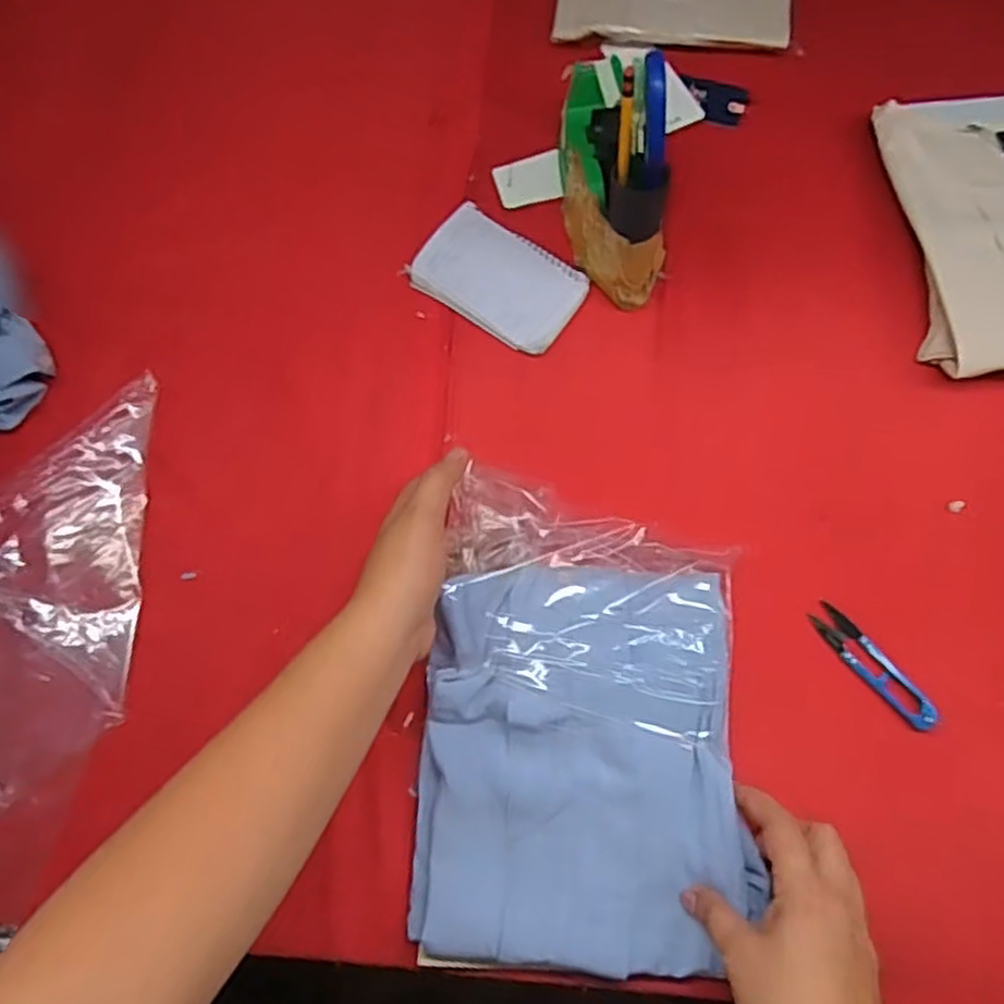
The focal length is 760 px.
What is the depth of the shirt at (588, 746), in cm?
49.3
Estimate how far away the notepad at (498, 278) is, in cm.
62.7
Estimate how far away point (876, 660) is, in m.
0.517
